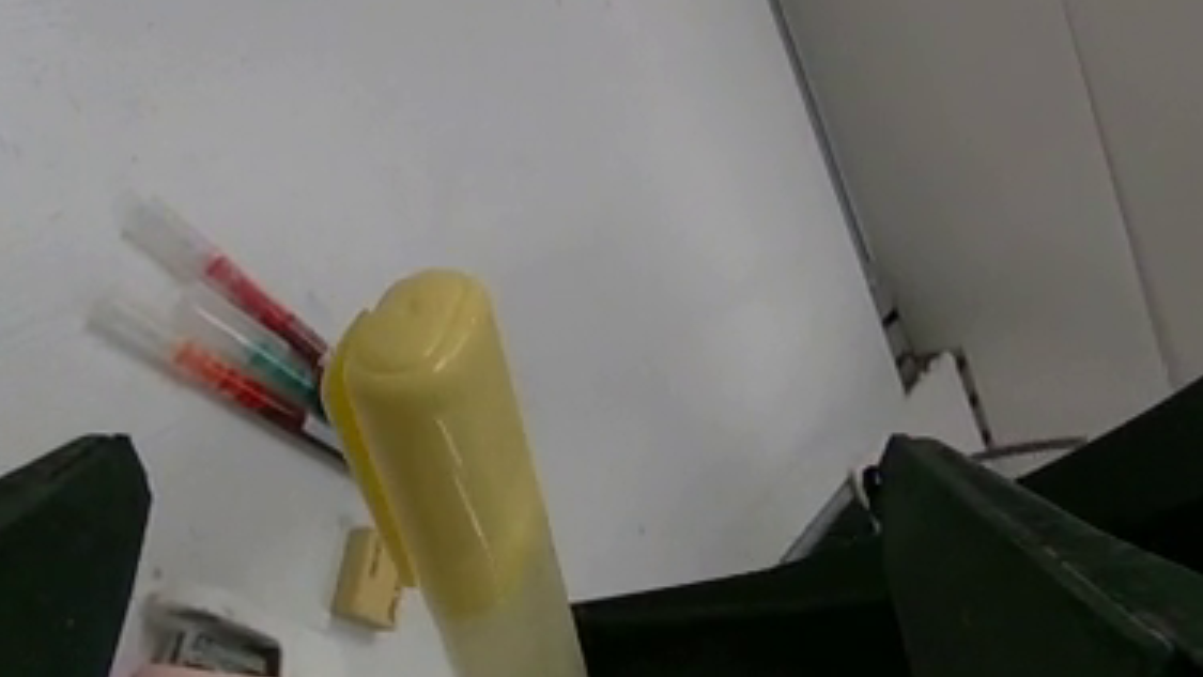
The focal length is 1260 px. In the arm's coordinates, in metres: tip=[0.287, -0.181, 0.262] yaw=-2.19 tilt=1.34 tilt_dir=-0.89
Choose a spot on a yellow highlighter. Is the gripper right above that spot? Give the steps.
Yellow highlighter: at (425, 409)
Spot straight below the gripper: (487, 464)
Gap right in the image: about -0.012 m
Gap up in the image: about 0.004 m
Image right, in the arm's axes = (cos(yaw), sin(yaw)) = (cos(-2.19), sin(-2.19)) = (-0.580, -0.814)
Image up, in the arm's axes = (-sin(yaw), cos(yaw)) = (0.814, -0.580)
Move = gap right * image right + gap up * image up = -0.012 * (-0.580, -0.814) + 0.004 * (0.814, -0.580) = (0.010, 0.007) m
Target = tip + move = (0.287, -0.181) + (0.010, 0.007) = (0.297, -0.174) m
Length of the move = sqrt(0.010^2 + 0.007^2) = 0.012 m
Lined up (within 0.02 m)? 0.012 < 0.02, so yes
